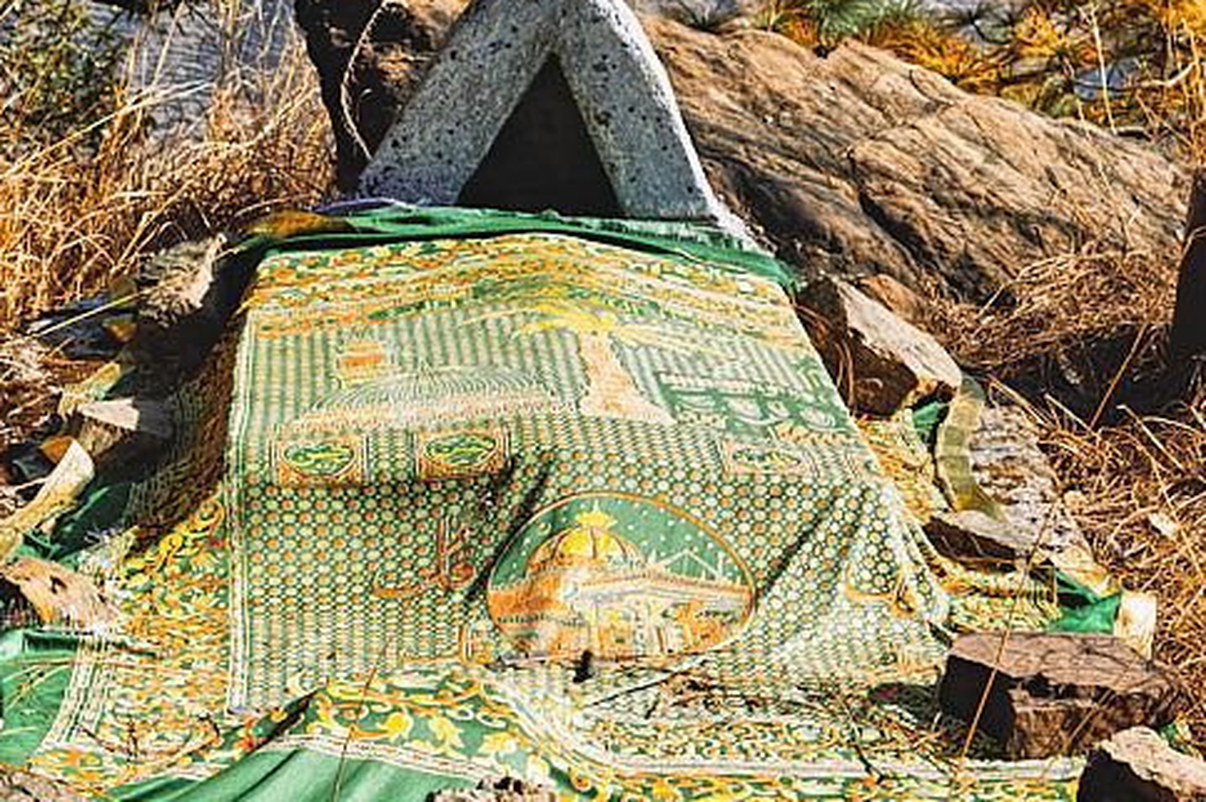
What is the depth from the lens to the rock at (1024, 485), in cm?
301.6
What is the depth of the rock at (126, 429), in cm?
283.0
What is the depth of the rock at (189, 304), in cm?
317.4
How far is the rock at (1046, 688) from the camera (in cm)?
209.8
